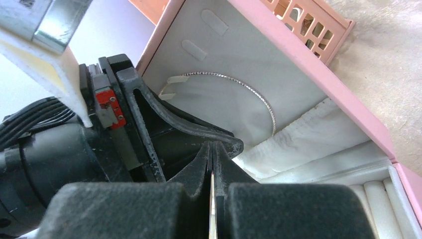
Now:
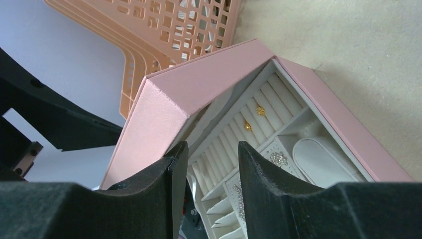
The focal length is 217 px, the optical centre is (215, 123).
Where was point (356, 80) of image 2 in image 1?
out of view
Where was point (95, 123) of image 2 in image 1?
moved
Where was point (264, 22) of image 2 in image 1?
[375, 83]
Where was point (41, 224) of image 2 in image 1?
on the gripper
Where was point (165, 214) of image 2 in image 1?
on the gripper
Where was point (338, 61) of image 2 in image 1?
out of view
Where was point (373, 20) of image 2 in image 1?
out of view
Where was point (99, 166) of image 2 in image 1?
hidden
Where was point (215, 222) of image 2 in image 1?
out of view
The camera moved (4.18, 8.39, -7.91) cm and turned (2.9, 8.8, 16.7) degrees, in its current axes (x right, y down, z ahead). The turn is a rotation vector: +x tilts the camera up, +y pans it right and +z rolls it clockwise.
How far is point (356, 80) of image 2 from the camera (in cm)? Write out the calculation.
Same point in image 1: out of view, so can't triangulate
Depth by eye ≈ 23.9 cm
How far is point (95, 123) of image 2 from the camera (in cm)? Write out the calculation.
Same point in image 1: it moved, so can't triangulate
Depth by eye ≈ 17.6 cm
